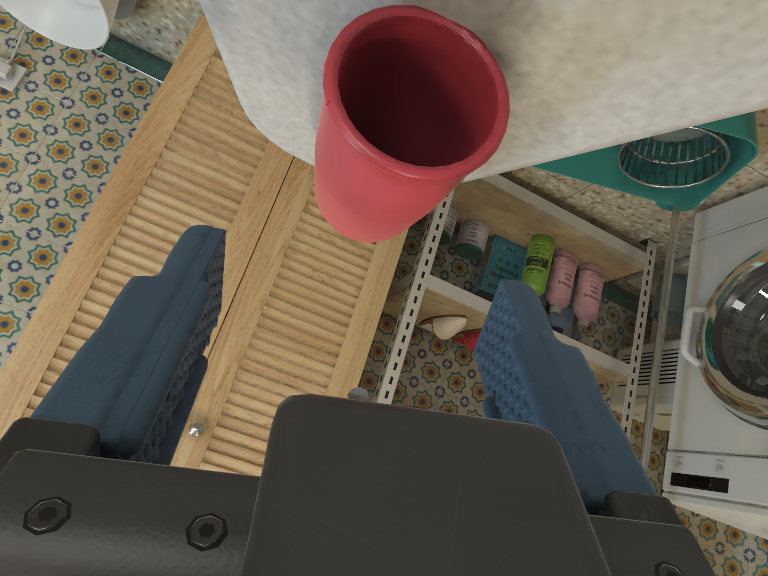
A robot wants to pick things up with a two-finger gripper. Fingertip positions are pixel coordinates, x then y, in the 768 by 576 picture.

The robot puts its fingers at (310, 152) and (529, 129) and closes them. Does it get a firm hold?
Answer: Yes

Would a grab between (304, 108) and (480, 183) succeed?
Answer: Yes

